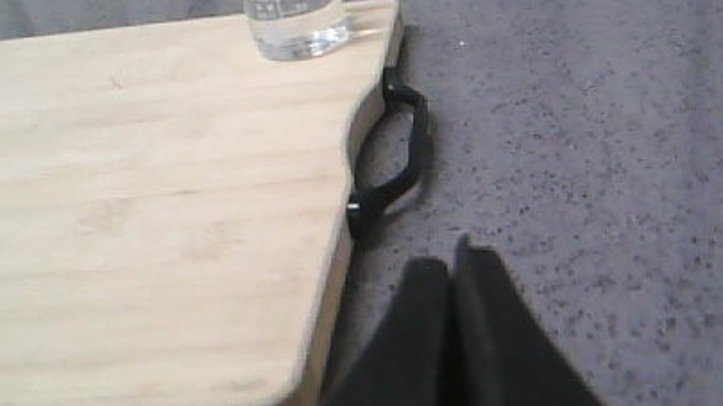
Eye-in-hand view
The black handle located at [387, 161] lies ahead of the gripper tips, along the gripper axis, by 210 mm.
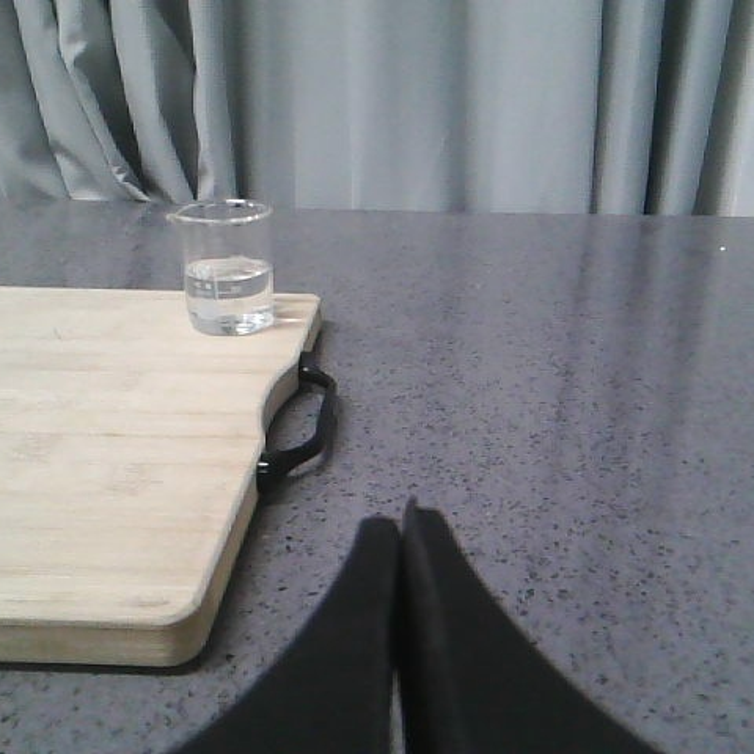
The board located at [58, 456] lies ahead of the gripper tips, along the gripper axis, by 153 mm.
